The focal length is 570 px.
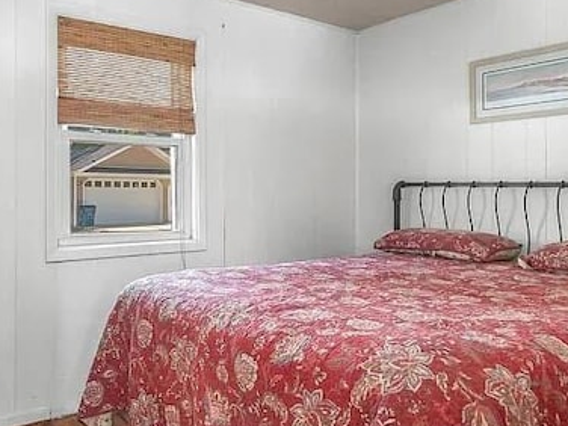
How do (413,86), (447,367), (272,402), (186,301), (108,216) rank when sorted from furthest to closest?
(413,86) → (108,216) → (186,301) → (272,402) → (447,367)

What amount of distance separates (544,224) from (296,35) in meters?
1.95

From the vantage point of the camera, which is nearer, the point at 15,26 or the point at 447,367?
the point at 447,367

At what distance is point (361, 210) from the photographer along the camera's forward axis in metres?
4.34

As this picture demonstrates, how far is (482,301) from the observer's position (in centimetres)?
209

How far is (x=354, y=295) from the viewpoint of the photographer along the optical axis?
2152 mm

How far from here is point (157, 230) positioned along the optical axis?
329 cm

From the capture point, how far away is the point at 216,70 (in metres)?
3.48

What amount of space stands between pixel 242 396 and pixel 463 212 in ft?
8.12

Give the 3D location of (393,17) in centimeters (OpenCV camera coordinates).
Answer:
(74, -134, 405)

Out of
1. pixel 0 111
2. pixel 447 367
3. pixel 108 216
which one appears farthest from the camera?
pixel 108 216

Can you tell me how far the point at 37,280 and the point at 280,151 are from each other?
5.91 feet

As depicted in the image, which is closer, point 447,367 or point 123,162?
point 447,367

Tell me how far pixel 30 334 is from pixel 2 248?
46cm

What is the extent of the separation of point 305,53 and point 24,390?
2.77m

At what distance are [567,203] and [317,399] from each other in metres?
2.40

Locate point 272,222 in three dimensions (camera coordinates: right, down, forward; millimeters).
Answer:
(-83, 66, 3806)

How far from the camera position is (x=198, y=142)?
11.1 feet

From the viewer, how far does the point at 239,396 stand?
1670mm

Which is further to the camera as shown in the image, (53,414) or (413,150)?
(413,150)

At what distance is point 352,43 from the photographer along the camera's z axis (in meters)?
4.34

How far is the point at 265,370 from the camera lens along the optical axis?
160 centimetres

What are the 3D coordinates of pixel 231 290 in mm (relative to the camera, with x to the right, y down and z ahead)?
(-203, 298, 2178)
